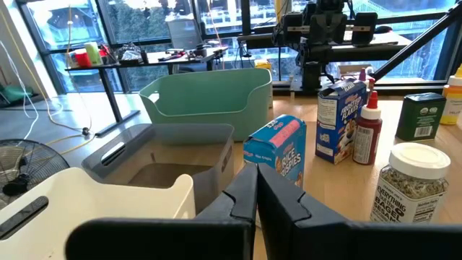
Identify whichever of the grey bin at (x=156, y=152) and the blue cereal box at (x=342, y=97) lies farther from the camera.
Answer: The grey bin is farther.
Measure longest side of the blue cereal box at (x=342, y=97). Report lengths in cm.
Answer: That's around 13.5 cm.
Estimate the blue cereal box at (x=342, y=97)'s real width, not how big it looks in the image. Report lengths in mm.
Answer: Looks like 65 mm.
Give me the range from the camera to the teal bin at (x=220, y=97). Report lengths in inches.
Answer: The depth is 24.0 in.
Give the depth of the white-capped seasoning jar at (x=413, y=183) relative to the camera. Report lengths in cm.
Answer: Approximately 21.0 cm.
